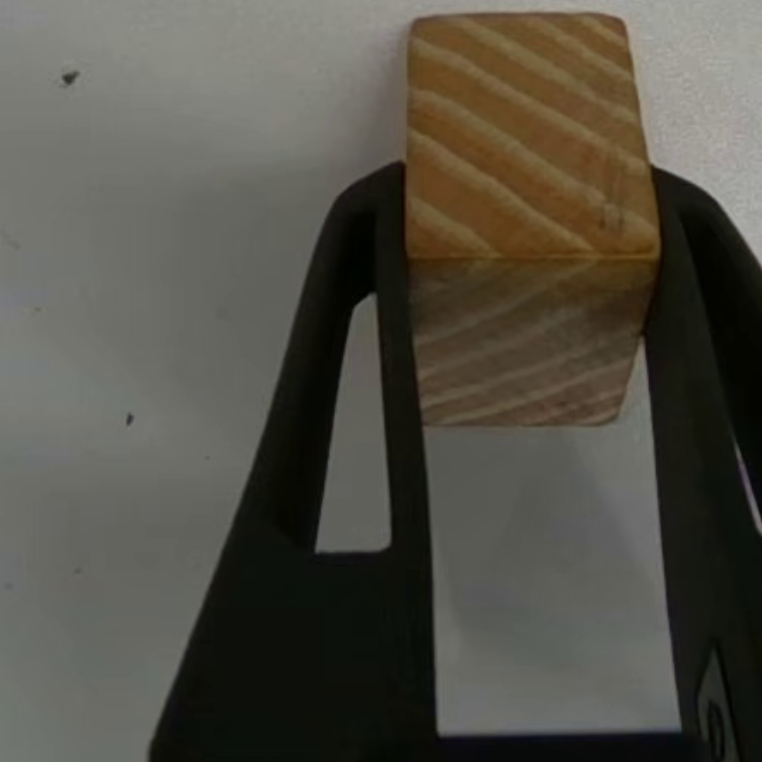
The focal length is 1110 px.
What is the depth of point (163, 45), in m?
0.128
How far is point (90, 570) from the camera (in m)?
0.136
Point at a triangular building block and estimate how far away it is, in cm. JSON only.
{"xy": [531, 187], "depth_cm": 11.0}
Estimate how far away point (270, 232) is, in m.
0.132
